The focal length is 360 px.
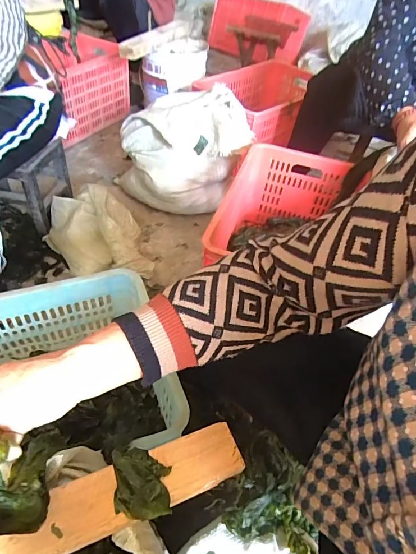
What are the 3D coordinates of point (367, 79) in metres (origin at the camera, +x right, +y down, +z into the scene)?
(0.358, -0.444, 0.875)

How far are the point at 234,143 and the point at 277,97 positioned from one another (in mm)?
632

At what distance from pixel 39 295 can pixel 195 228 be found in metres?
0.612

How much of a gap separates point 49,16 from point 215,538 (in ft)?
6.115

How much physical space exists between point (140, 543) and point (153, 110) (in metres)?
1.113

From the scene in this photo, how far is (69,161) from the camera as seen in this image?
134.3cm

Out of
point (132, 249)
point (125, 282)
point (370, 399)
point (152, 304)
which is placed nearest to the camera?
point (370, 399)

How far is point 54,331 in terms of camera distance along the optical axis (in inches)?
27.61

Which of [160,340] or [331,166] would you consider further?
[331,166]

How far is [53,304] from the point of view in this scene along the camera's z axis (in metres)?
0.651

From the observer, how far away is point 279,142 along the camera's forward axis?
4.409 feet

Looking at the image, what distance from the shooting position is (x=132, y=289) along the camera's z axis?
27.36 inches

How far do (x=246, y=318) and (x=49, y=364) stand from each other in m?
0.185

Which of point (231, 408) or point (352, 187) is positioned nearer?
point (231, 408)

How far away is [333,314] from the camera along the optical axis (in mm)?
341

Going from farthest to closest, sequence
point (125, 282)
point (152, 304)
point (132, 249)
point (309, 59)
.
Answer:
point (309, 59) → point (132, 249) → point (125, 282) → point (152, 304)

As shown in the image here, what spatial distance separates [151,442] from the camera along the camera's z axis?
46.4 cm

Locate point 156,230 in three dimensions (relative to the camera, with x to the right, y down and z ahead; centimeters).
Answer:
(-17.4, -14.4, 115.7)

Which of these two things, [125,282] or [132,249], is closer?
[125,282]

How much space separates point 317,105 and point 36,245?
87.8 cm

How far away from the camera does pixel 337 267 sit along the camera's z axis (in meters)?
0.292

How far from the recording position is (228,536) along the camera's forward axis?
1.680 ft

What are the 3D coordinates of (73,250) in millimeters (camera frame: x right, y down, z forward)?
(-360, -65, 931)
